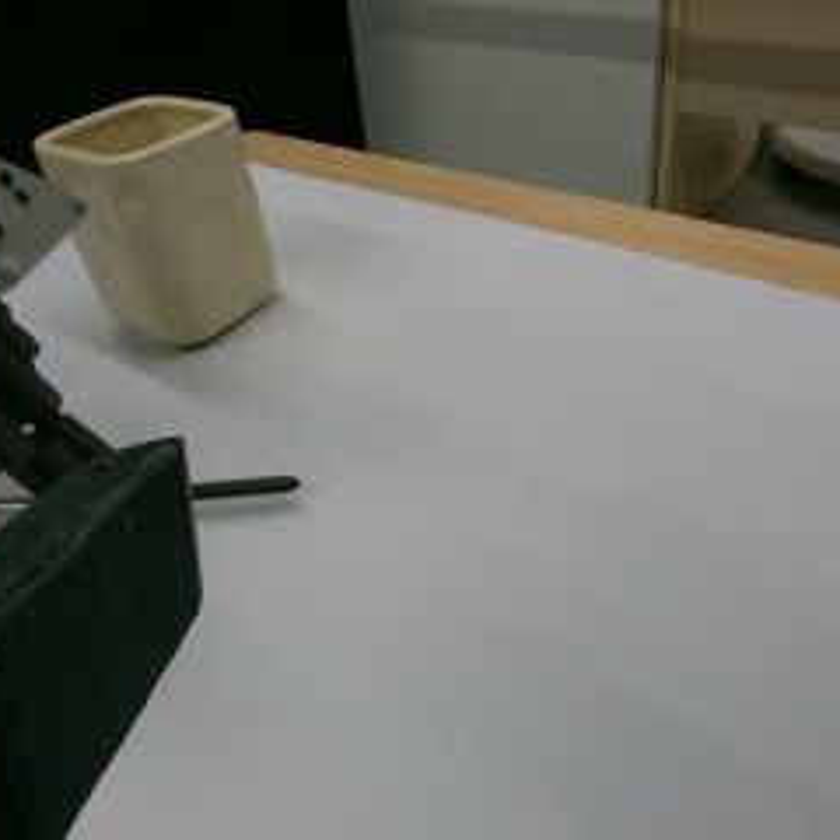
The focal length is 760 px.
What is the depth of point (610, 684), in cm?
23.9
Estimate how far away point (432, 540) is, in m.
0.291
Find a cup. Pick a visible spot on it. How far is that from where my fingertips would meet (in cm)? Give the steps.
Where the fingertips would meet: at (527, 463), depth ≈ 11.2 cm
Cup: at (166, 218), depth ≈ 36.1 cm
Ahead = object depth - fingertip depth = 36.1 - 11.2 = 24.9 cm
Right of the fingertips ≈ -15.2 cm
Down from the fingertips ≈ -10.2 cm
Straight-line distance = √(ahead² + right² + down²) = √(24.9² + (-15.2)² + (-10.2)²) = 30.9 cm
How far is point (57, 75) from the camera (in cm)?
107.2
